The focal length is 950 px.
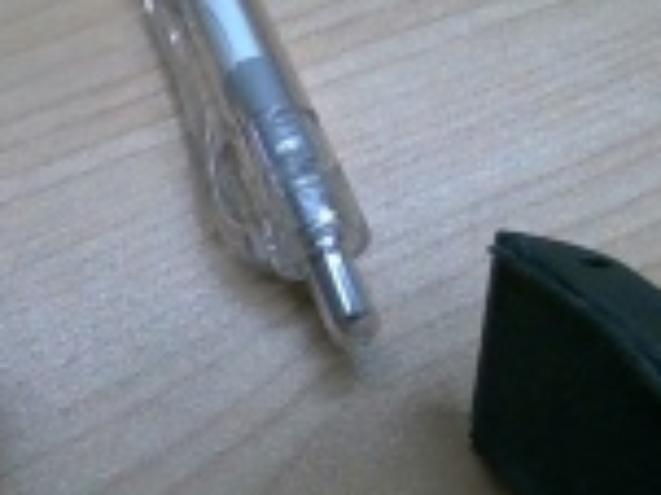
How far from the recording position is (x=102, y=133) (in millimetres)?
122

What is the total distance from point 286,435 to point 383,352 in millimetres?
16

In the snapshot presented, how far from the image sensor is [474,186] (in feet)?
0.422

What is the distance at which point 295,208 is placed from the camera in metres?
0.112

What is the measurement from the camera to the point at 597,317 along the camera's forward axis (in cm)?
7.7

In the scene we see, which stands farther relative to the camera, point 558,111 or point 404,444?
point 558,111

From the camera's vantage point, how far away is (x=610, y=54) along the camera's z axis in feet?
0.475

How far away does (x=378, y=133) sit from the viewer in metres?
0.130

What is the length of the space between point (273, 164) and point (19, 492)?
48mm

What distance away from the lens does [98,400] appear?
0.104 meters

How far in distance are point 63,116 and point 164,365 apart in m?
0.038

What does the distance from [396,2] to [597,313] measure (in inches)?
3.07

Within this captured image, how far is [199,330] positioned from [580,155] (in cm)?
5.7

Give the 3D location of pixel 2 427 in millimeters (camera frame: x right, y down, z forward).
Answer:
(-36, 20, 100)

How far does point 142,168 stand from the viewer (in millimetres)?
121

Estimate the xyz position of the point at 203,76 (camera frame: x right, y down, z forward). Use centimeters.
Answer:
(-1.7, -2.2, 12.3)

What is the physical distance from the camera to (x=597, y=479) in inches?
3.02

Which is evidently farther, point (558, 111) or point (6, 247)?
point (558, 111)

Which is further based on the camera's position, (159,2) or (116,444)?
(159,2)

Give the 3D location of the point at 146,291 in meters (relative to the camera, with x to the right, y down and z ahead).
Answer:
(-0.022, 0.005, 0.112)
